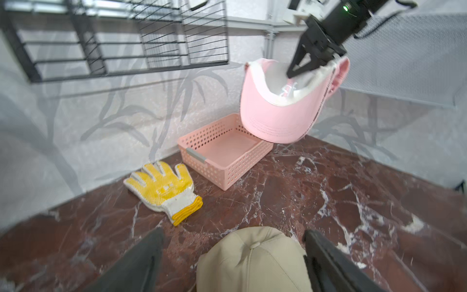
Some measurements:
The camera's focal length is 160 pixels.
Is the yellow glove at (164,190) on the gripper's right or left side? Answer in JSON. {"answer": "left"}
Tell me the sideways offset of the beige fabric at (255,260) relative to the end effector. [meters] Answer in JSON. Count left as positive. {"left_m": -0.028}
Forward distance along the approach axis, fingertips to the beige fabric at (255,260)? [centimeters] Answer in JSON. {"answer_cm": 5.8}
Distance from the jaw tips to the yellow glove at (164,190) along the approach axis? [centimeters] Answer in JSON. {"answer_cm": 27.5}
